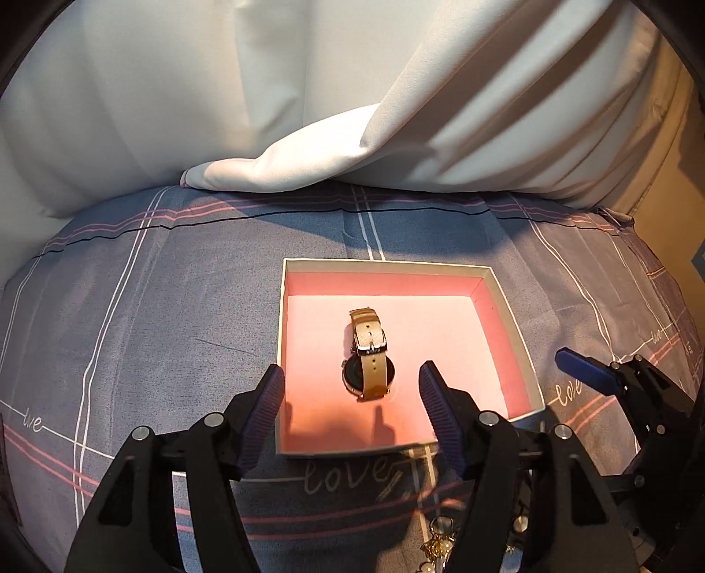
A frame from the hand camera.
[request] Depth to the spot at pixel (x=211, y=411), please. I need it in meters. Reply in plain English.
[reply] Relative to the camera, the spot at pixel (x=211, y=411) sits at a depth of 0.172 meters.
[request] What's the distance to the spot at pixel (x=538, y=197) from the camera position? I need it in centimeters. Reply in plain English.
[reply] Along the camera's viewing axis, the spot at pixel (x=538, y=197) is 43.4 centimeters out.
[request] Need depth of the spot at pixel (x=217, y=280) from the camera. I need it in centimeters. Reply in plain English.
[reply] The camera sees the spot at pixel (x=217, y=280) at a depth of 24.7 centimeters.
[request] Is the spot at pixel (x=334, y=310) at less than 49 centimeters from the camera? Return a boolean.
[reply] True
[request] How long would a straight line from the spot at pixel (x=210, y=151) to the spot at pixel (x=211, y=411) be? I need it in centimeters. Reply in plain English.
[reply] The estimated distance from the spot at pixel (x=211, y=411) to the spot at pixel (x=210, y=151) is 32.2 centimeters.
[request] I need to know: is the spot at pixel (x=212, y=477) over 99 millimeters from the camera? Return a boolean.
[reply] False
